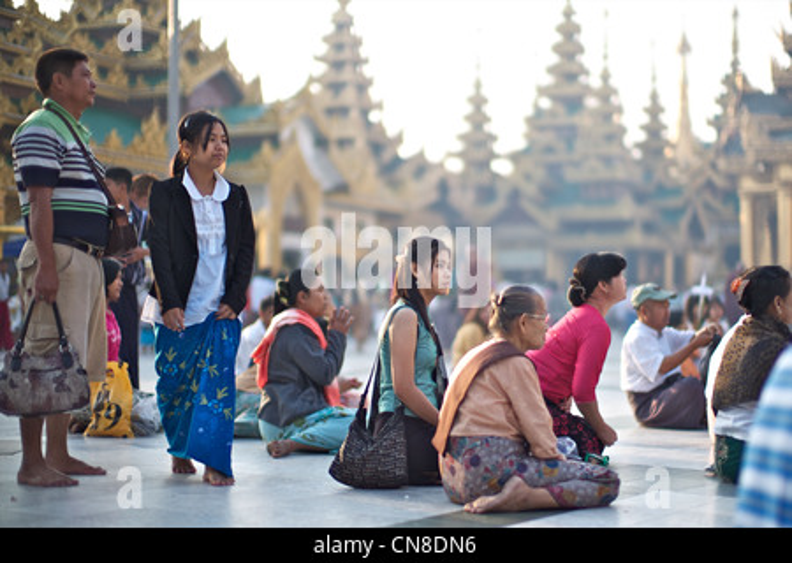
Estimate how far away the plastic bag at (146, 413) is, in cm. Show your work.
Opposite edges: (140, 390), (144, 437)
Actual size ~ 28.1 cm
Size in the image = sqrt((144 - 140)**2 + (437 - 390)**2) = 47 px
Focal length ~ 1140 px
Distance = focal length * actual size / size in the image = 1140 * 28.1 / 47 = 681.6 cm
